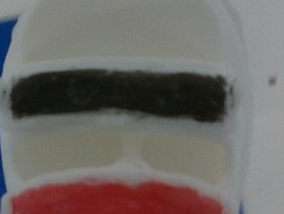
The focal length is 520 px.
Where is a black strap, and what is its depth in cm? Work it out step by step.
Position in the image: (117, 94)
Edge pixels: (11, 93), (225, 97)
Size in pixels = sqrt((225 - 11)^2 + (97 - 93)^2) = 214 px
True size ≈ 4.0 cm
Depth = focal length * true size / size in pixels = 520 * 4.0 / 214 = 9.7 cm
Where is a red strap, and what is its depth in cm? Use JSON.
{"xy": [117, 212], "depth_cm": 8.9}
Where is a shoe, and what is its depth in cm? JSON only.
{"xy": [118, 169], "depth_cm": 9.1}
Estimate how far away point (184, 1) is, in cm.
10.3
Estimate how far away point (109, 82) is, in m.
0.093
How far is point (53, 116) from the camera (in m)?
0.095
